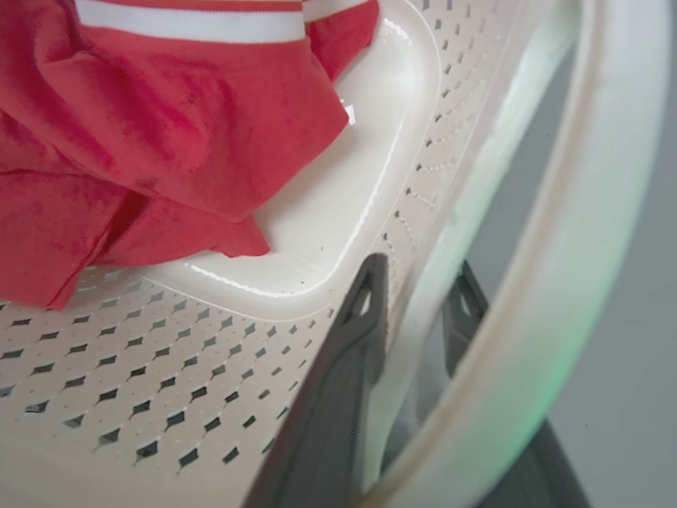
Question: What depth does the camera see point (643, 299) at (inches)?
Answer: 13.5

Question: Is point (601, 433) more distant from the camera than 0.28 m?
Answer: Yes

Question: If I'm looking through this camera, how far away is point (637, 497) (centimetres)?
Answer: 34.8

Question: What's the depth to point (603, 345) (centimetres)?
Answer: 35.2

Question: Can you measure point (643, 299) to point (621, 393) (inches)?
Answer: 3.7

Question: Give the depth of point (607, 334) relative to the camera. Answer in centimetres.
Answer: 35.0

